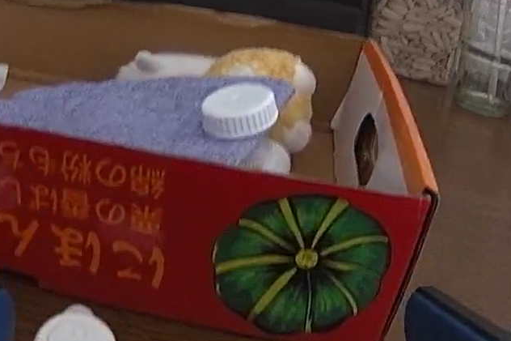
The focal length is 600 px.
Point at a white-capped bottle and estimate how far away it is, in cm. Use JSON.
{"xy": [239, 114], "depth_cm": 22.9}
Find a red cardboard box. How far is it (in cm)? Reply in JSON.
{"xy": [65, 203], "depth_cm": 20.3}
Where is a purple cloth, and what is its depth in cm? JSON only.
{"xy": [122, 114], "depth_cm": 25.6}
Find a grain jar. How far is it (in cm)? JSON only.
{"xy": [421, 25], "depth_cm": 56.6}
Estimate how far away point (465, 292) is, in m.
0.261
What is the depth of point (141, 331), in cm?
21.3
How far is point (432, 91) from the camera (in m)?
0.568
